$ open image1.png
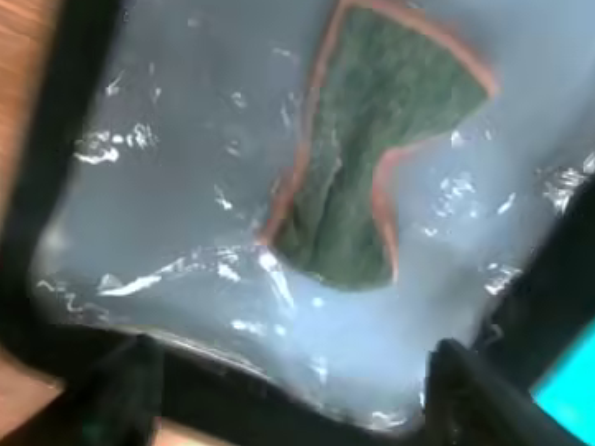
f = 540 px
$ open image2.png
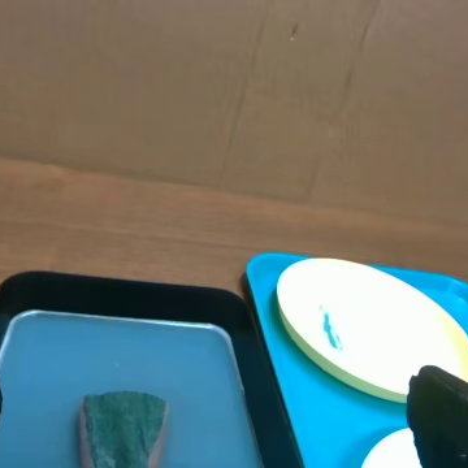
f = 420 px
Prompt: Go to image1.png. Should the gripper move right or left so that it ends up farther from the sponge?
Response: left

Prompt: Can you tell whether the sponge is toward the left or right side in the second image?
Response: left

